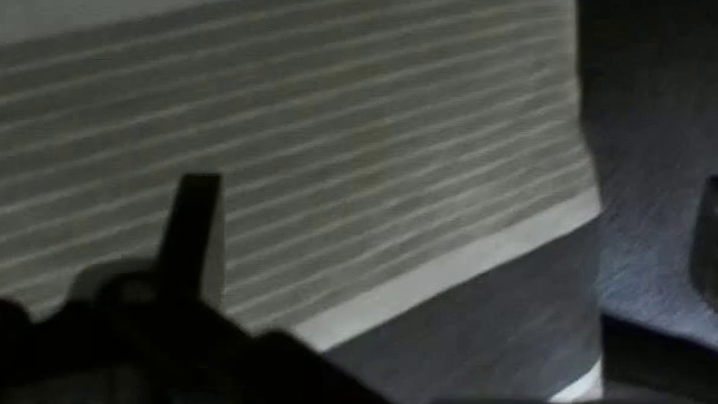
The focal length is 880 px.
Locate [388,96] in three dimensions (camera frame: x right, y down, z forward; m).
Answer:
(0.008, -0.028, 0.230)

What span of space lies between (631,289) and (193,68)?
376mm

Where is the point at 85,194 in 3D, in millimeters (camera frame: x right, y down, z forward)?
(-59, -1, 186)

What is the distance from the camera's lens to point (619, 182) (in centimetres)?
46.0

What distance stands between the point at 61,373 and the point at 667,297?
0.458 meters

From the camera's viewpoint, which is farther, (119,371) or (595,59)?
(595,59)

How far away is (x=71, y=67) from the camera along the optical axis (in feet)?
0.596

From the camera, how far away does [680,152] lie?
1.500 ft

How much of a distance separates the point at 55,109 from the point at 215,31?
1.62 inches

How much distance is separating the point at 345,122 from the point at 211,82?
1.53 inches

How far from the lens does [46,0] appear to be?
0.584ft

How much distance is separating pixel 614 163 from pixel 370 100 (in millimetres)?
257

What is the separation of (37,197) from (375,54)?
0.304ft

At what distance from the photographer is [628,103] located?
43.4cm

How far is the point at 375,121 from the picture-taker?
229 mm

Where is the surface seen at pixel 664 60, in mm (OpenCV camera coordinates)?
(146, -69, 431)

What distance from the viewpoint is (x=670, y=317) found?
533 mm

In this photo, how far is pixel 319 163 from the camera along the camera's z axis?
0.720 feet

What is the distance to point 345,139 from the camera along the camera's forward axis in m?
0.224
